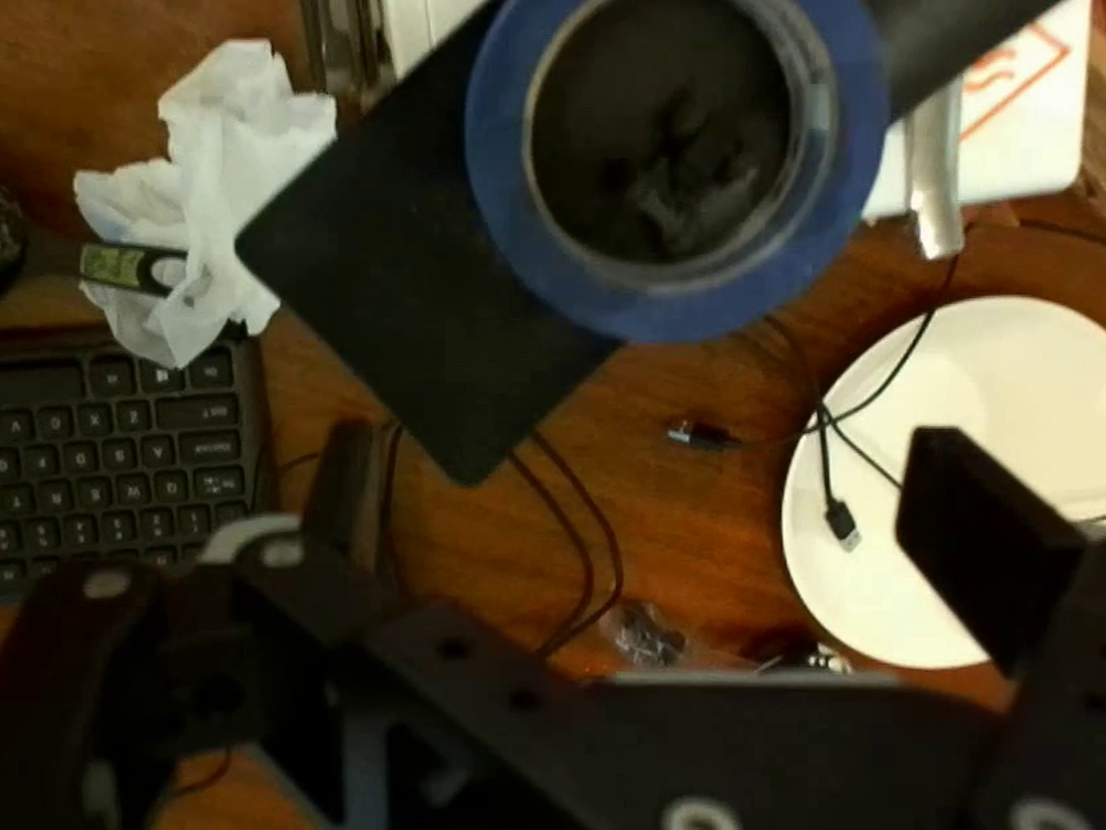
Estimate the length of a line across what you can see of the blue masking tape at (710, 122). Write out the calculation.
True size ≈ 10.7 cm
Endpoints: (465, 122), (888, 122)
Size in the image = 888 − 465 = 423 px
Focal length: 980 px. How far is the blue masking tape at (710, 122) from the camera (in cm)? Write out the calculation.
Depth = focal length × true size ÷ size in the image = 980 × 10.7 ÷ 423 = 24.8 cm
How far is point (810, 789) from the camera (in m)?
0.082
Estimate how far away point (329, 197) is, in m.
0.264
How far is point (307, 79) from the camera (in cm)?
46.9
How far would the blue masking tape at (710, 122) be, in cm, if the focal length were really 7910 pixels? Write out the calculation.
Depth = focal length × true size ÷ size in the image = 7910 × 10.7 ÷ 423 = 200.1 cm
